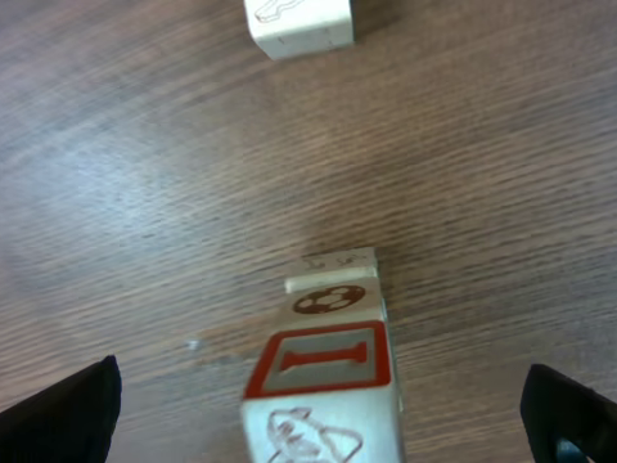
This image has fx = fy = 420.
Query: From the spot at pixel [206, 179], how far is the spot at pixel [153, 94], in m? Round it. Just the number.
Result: 0.04
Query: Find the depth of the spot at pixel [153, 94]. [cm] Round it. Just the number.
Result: 16
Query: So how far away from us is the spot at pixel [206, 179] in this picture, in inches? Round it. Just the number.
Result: 7
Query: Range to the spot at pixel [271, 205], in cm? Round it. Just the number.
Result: 17
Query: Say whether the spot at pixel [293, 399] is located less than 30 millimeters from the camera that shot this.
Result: no
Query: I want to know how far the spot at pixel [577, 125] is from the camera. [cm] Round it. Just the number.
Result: 14
